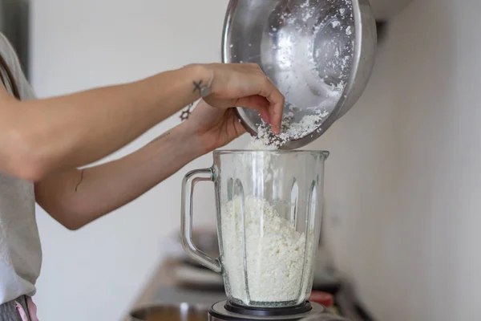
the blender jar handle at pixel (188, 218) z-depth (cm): 118.9
